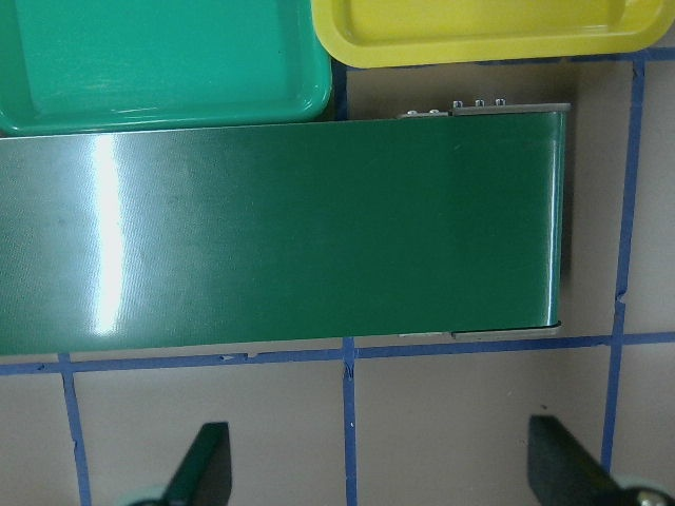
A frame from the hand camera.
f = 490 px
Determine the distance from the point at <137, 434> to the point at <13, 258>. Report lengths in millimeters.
196 mm
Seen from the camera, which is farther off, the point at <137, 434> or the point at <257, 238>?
the point at <137, 434>
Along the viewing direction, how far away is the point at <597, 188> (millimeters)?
403 mm
